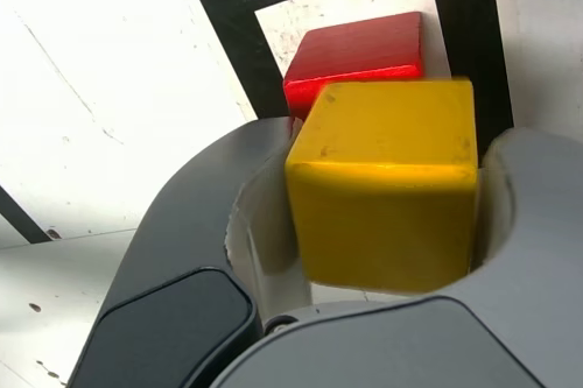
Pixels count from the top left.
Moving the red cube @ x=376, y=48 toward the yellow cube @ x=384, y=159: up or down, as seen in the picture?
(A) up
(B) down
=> B
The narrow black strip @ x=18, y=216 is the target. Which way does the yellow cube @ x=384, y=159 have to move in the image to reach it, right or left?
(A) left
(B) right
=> A
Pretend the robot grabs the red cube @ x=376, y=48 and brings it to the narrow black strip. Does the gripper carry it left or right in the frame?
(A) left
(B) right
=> A
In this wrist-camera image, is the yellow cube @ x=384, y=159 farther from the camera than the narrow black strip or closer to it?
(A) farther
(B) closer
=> B
